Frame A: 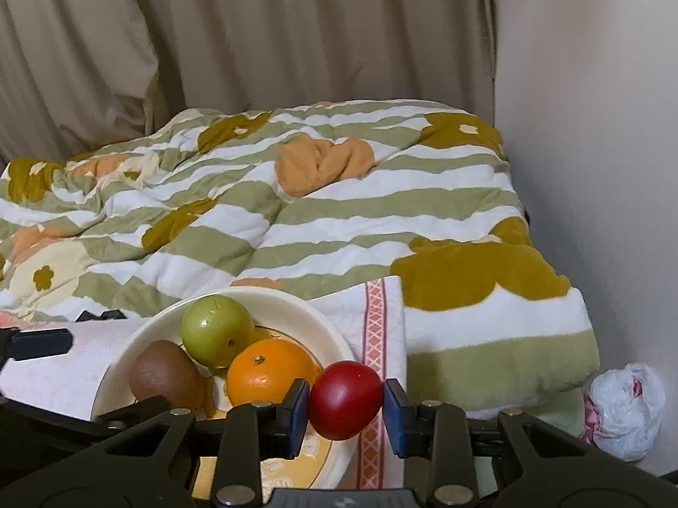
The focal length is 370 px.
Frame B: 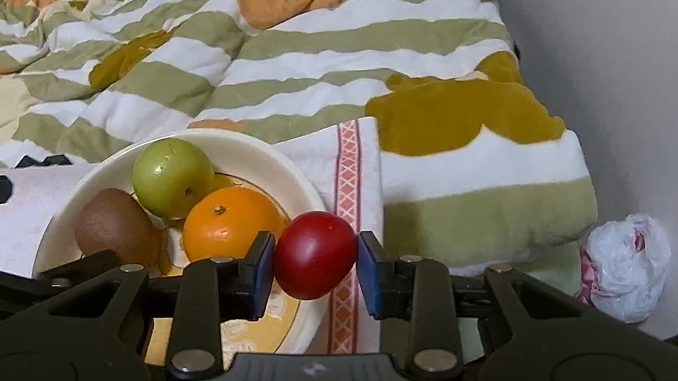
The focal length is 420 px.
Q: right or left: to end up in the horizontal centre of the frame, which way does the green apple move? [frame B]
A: right
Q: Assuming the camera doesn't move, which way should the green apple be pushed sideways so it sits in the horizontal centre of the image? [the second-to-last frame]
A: right
